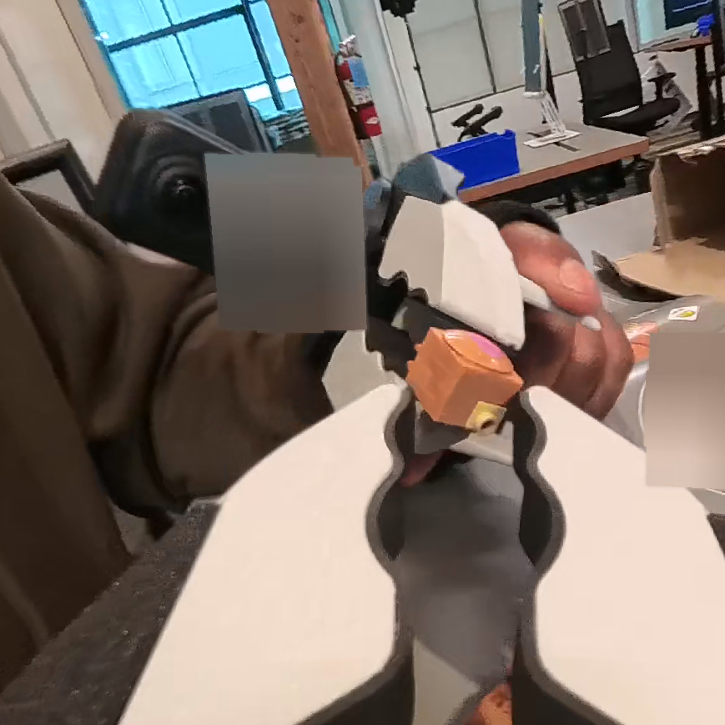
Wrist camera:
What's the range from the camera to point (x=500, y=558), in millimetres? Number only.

267

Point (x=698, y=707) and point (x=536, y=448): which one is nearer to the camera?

point (x=698, y=707)

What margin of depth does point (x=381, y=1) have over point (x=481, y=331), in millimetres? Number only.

5107

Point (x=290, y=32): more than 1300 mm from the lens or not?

yes

